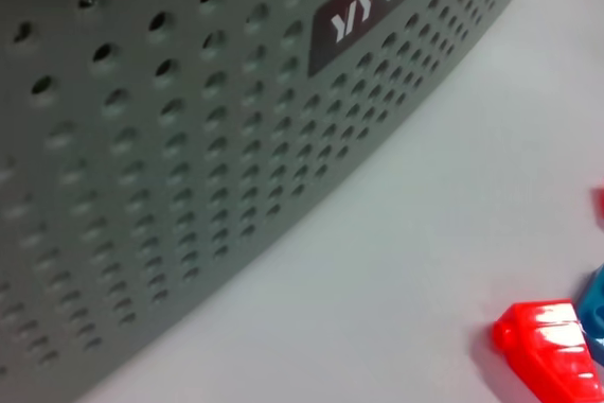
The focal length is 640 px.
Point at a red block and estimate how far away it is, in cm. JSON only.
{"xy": [550, 353], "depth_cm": 19.6}
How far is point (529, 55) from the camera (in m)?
0.284
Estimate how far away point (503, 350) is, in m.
0.205
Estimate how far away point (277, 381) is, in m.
0.202
